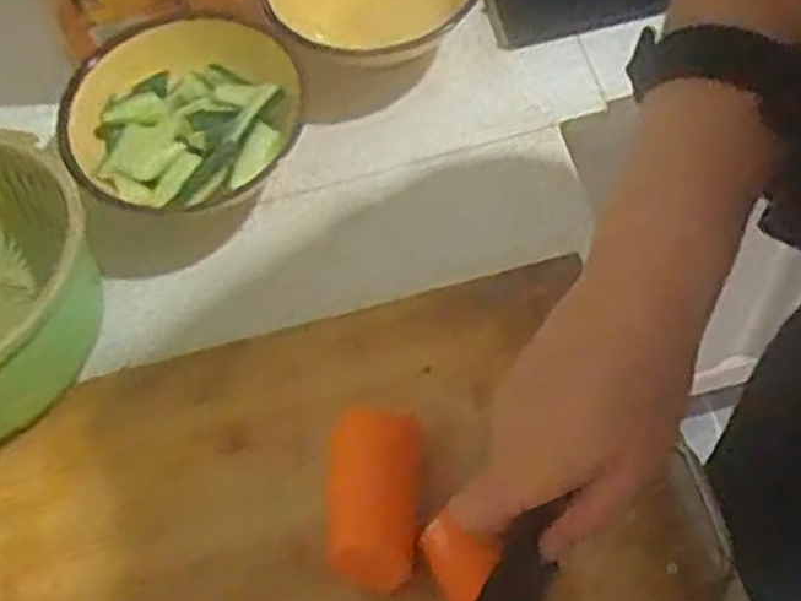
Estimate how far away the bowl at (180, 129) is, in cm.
62.6
